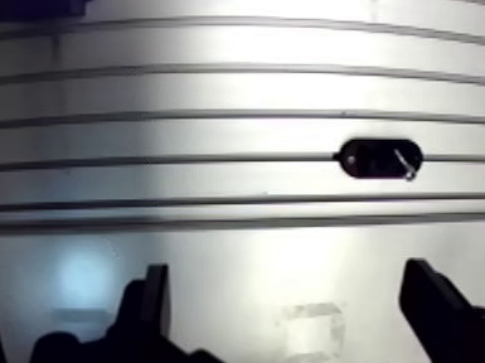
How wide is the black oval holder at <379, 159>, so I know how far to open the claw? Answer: 4.6 centimeters.
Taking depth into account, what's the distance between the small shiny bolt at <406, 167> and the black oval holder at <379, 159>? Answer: 3.2 centimeters.
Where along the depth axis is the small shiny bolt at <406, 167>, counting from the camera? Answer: 51.5 centimeters.
